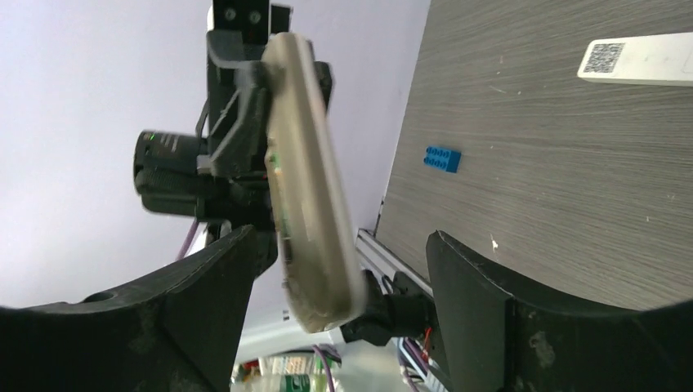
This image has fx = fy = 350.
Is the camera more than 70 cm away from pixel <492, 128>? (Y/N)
N.
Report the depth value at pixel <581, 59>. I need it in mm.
Its depth is about 360 mm.
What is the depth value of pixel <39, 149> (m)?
About 0.593 m from the camera.
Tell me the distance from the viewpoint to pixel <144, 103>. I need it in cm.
62.5 cm, roughly.
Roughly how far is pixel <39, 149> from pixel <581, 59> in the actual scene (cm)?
Around 80.2 cm, point to point.
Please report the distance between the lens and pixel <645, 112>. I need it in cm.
Pixel <645, 112> sits about 29.7 cm away.
